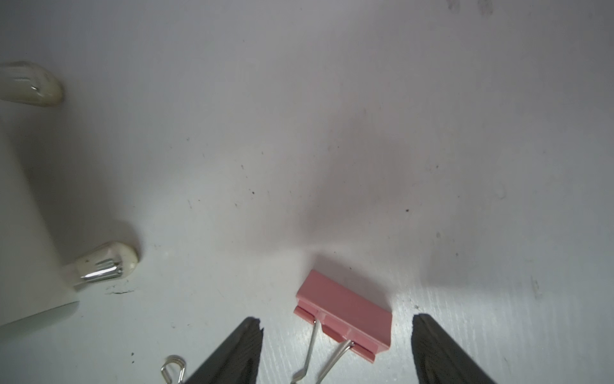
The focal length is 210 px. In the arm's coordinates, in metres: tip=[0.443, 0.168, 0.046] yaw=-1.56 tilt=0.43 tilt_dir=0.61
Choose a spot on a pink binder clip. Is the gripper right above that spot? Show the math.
Pink binder clip: pixel (355, 322)
Spot straight below the gripper: (337, 298)
Error right in the picture ~ 0.010 m
Error up in the picture ~ -0.009 m
Picture right, in the arm's axes = (cos(yaw), sin(yaw)) = (cos(-1.56), sin(-1.56)) = (0.011, -1.000)
Picture up, in the arm's axes = (-sin(yaw), cos(yaw)) = (1.000, 0.011)
Move = error right * picture right + error up * picture up = 0.010 * (0.011, -1.000) + (-0.009) * (1.000, 0.011) = (-0.009, -0.010) m
New position = tip + move = (0.443, 0.168) + (-0.009, -0.010) = (0.434, 0.158) m
Distance to move = sqrt((-0.009)**2 + (-0.010)**2) = 0.013 m
Lined up (within 0.02 m)? 0.013 < 0.02, so yes
